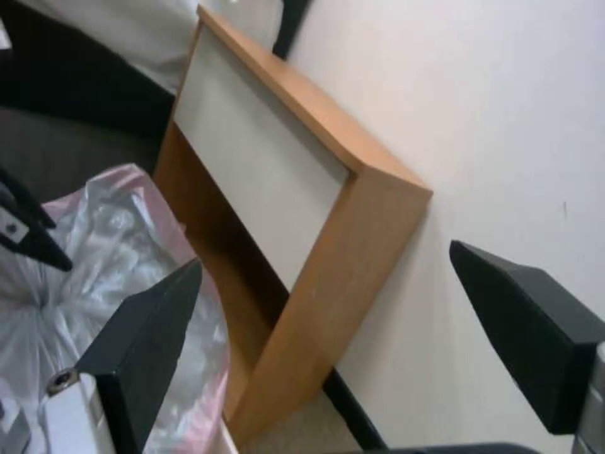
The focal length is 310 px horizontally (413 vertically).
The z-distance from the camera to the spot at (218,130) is 52 centimeters.
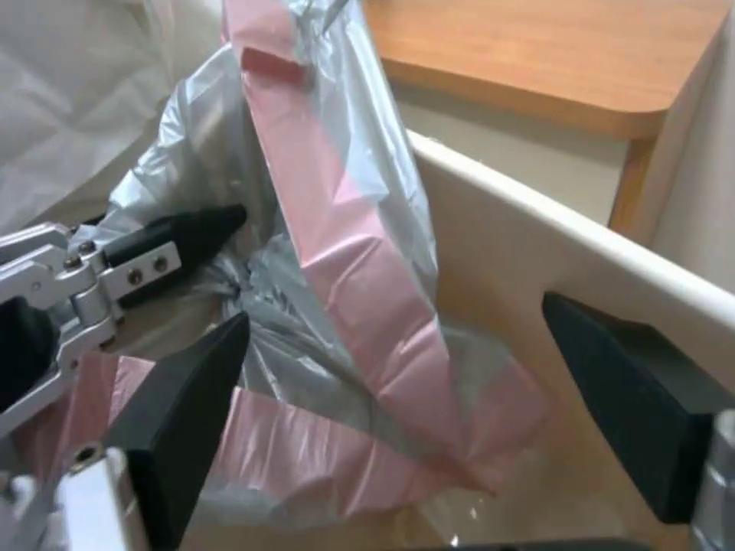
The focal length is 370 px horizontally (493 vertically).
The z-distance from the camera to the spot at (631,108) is 22 centimeters.
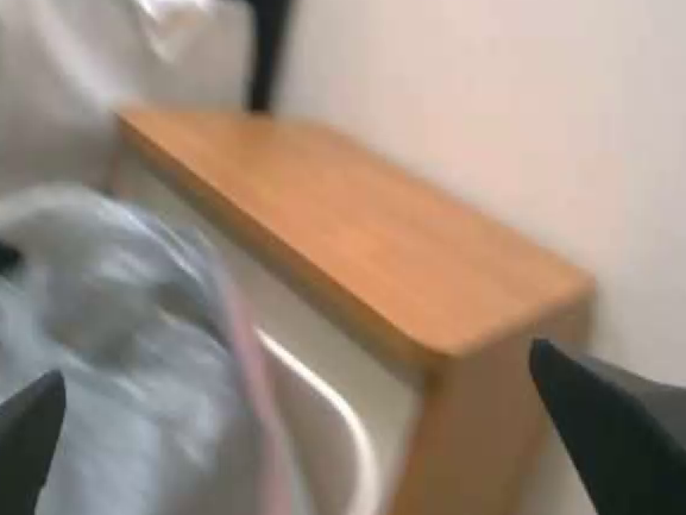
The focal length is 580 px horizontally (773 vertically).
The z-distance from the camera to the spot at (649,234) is 62 centimeters.
